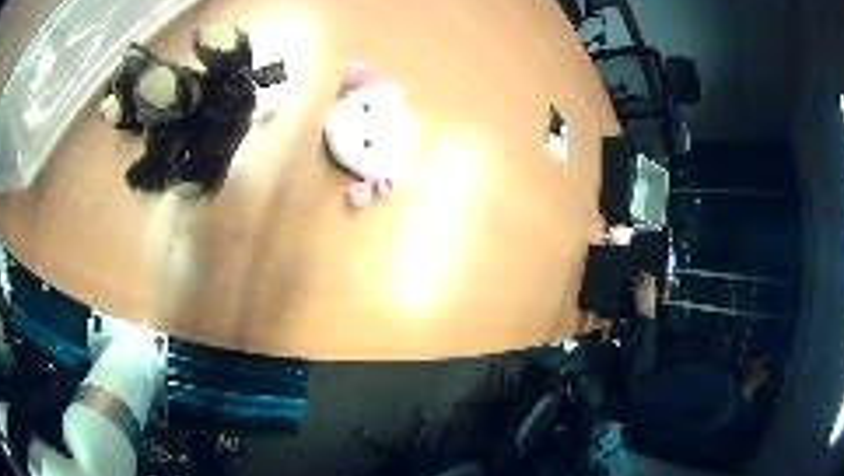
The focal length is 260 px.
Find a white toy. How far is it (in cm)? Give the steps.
Location: (369, 124)
Edge pixels: (328, 122), (409, 157)
Span in pixels = √((409 - 328)² + (157 - 122)²) = 88 px
Actual span ≈ 11.3 cm
Distance from the camera = focal length · actual span / span in pixels = 260 · 11.3 / 88 = 33.4 cm
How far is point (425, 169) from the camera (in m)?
0.464
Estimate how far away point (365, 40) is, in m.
0.370
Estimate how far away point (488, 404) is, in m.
1.980
